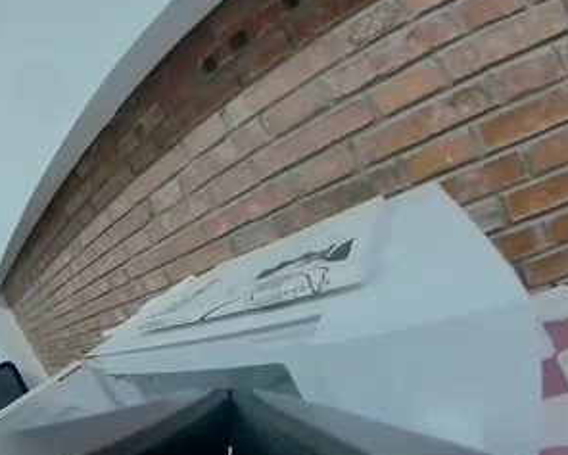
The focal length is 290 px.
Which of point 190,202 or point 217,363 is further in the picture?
point 190,202

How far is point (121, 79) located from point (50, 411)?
22.74 inches

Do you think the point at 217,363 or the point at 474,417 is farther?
the point at 217,363

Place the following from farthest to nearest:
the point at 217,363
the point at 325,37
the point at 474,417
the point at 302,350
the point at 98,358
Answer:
the point at 325,37 > the point at 98,358 > the point at 217,363 > the point at 302,350 > the point at 474,417

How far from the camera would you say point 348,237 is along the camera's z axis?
0.22m

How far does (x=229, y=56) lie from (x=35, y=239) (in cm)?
117.3

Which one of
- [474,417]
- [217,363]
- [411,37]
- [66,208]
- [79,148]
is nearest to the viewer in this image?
[474,417]

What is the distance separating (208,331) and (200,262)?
486 millimetres

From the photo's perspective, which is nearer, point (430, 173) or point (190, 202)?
point (430, 173)

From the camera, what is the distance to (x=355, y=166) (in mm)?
486

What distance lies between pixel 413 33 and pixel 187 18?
37.1 centimetres

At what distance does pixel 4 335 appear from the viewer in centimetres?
147.3

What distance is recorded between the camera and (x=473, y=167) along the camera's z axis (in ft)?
1.38

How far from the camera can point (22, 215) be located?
2.420 ft

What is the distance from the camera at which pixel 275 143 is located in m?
0.53

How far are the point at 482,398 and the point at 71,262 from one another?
3.961 feet

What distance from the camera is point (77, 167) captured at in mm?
753

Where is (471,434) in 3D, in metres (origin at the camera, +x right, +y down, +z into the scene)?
(0.093, 0.096, 0.111)

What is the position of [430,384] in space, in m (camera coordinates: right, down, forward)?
(0.066, 0.067, 0.113)

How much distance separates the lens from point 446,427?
0.12 m

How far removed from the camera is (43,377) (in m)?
1.56

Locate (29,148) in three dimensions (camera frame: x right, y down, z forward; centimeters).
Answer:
(-69.1, -23.3, 61.0)

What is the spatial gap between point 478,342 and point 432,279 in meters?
0.04
